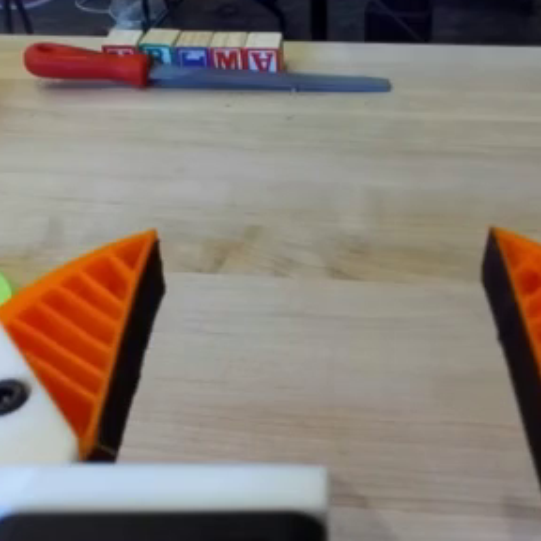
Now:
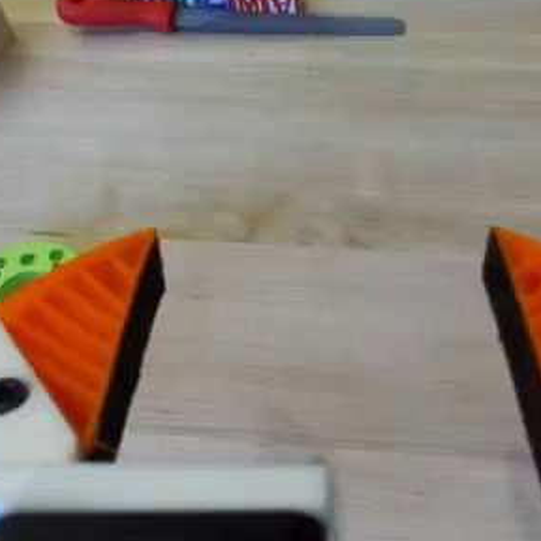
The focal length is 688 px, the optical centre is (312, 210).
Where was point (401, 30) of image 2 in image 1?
[386, 87]
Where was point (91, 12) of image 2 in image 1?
[60, 61]
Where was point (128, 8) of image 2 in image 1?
[101, 60]
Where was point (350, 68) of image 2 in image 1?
[333, 118]
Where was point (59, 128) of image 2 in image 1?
[8, 166]
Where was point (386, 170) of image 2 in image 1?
[374, 205]
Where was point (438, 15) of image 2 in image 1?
[425, 77]
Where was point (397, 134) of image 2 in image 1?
[386, 173]
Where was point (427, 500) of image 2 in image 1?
out of view
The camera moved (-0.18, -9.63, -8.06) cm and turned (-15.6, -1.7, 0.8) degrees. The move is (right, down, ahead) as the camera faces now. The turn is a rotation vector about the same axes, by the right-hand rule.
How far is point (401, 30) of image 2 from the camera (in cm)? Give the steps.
Same point in image 1: (386, 87)
Lens distortion: small
With the camera's turn undone = (386, 87) rotated by (15.6, 1.7, -0.8) degrees = (411, -124)
Disparity in y = -124 - 30 = -154 px
Pixels from centre = -124 - 210 = -334 px
Depth = (focal length * move down - pixels from centre * move ahead) / disparity = (688 * (-9.63) - (-334) * (-8.06)) / (-154) = (-6625.44 - 2692.04) / (-154) = -9317.48 / (-154) = 60.5 cm
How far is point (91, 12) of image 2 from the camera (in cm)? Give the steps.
Same point in image 1: (60, 61)
Lens distortion: small
With the camera's turn undone = (60, 61) rotated by (15.6, 1.7, -0.8) degrees = (55, -146)
Disparity in y = -146 - 12 = -158 px
Pixels from centre = -146 - 210 = -356 px
Depth = (focal length * move down - pixels from centre * move ahead) / disparity = (688 * (-9.63) - (-356) * (-8.06)) / (-158) = (-6625.44 - 2869.36) / (-158) = -9494.8 / (-158) = 60.1 cm
